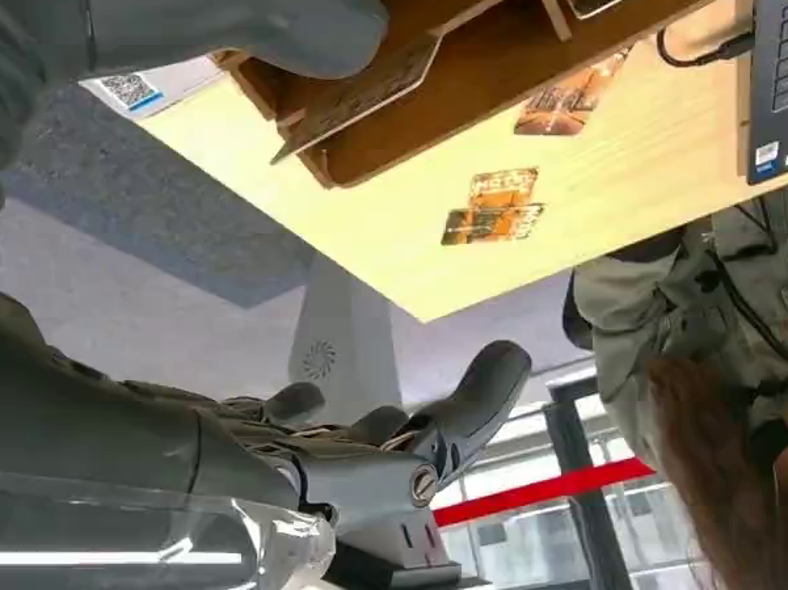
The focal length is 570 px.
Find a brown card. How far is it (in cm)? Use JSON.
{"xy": [492, 223], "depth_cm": 52.3}
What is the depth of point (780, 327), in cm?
77.2
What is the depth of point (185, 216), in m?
1.749
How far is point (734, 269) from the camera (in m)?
0.820
